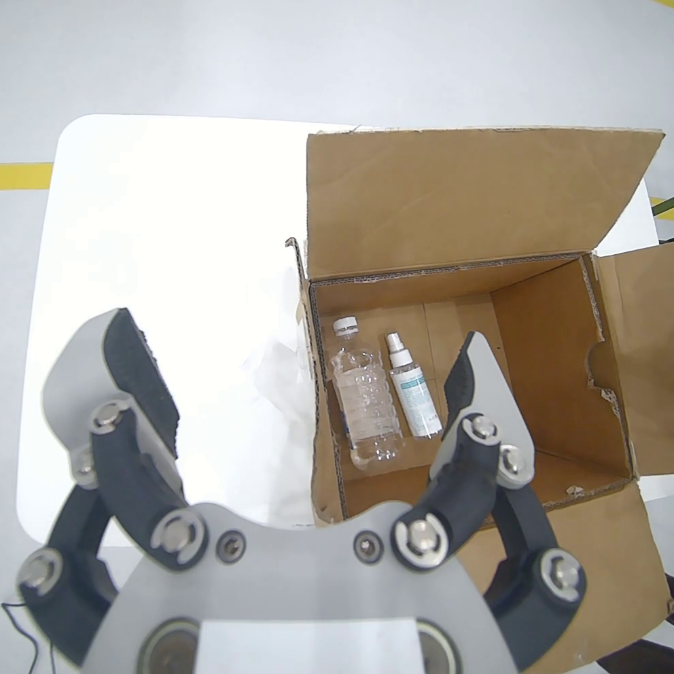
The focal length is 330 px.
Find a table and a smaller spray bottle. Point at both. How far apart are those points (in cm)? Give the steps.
Table: at (152, 227), depth: about 45.2 cm
Smaller spray bottle: at (411, 392), depth: about 41.2 cm
Difference across the image: about 41.4 cm
Depth difference = 45.2 - 41.2 = 4.0 cm
Straight-line distance = sqrt(difference across the image^2 + depth difference^2) = sqrt(41.4^2 + 4.0^2) = 41.6 cm
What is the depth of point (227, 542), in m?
0.060
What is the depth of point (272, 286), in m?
0.455
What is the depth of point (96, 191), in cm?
45.1
